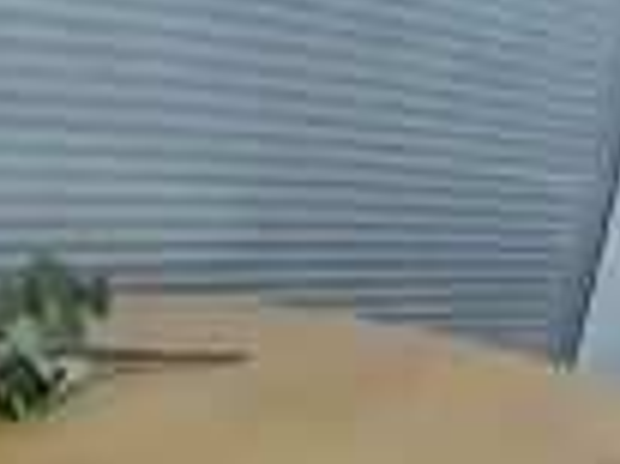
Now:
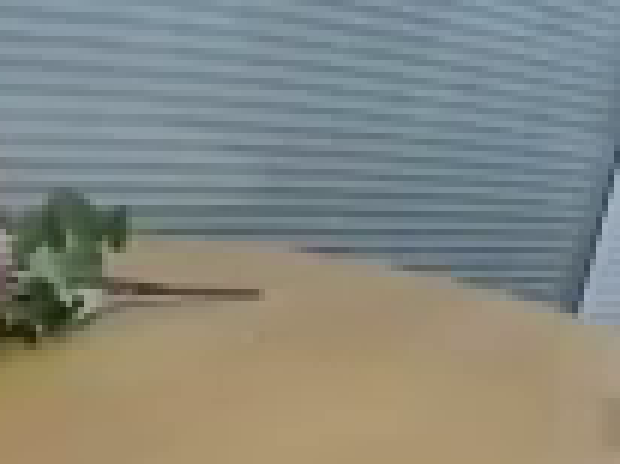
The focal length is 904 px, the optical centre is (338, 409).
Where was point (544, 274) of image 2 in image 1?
[539, 321]
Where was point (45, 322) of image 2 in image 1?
[23, 396]
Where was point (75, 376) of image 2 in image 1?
[55, 453]
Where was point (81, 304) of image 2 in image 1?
[61, 375]
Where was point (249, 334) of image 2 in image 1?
[237, 400]
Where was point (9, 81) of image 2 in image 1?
out of view
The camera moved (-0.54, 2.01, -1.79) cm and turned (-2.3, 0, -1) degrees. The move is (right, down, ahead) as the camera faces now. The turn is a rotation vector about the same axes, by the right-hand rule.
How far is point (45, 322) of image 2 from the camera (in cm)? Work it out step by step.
Same point in image 1: (23, 396)
Lens distortion: too large to triangulate
Depth by eye ~ 54.3 cm
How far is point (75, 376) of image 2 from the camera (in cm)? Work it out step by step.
Same point in image 1: (55, 453)
Lens distortion: small
With the camera's turn undone = (55, 453) rotated by (2.3, 0, 1) degrees = (55, 412)
Disparity in y = 412 - 376 = 36 px
Pixels from centre = 412 - 409 = 3 px
Depth = (focal length * move down - pixels from centre * move ahead) / disparity = (904 * 2.01 - 3 * (-1.79)) / 36 = (1817.04 - (-5.37)) / 36 = 1822.41 / 36 = 50.6 cm
